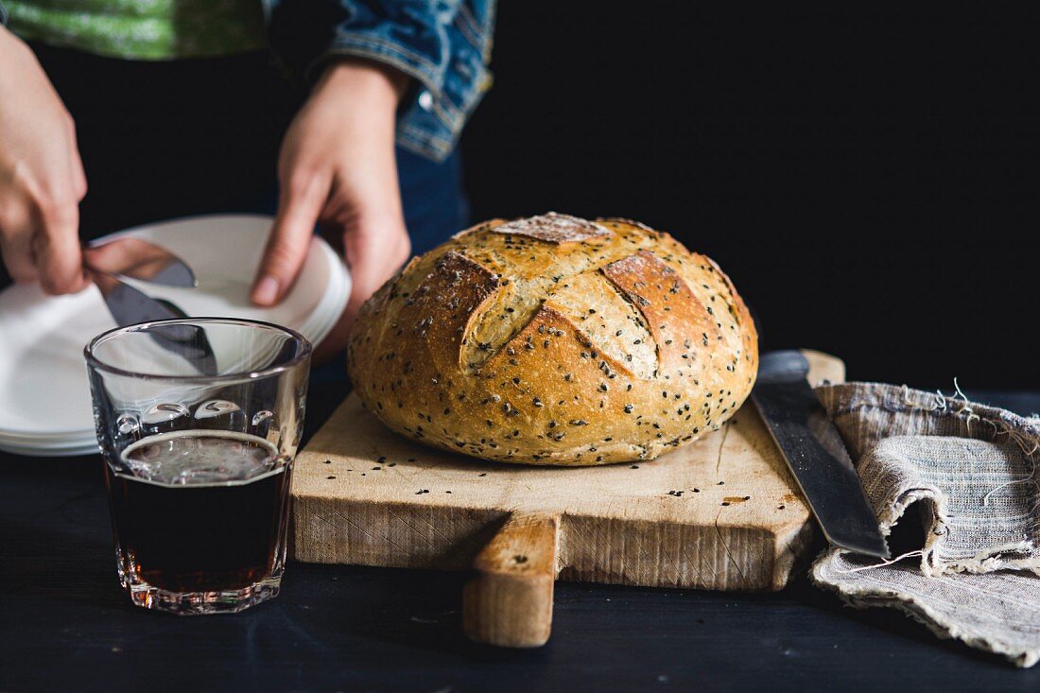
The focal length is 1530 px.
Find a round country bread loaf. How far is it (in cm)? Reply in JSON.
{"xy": [554, 343], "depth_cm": 67.2}
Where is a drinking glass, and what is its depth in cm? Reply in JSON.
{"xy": [199, 457], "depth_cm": 60.5}
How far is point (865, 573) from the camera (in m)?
0.64
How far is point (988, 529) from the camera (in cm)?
65.5
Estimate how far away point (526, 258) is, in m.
0.71
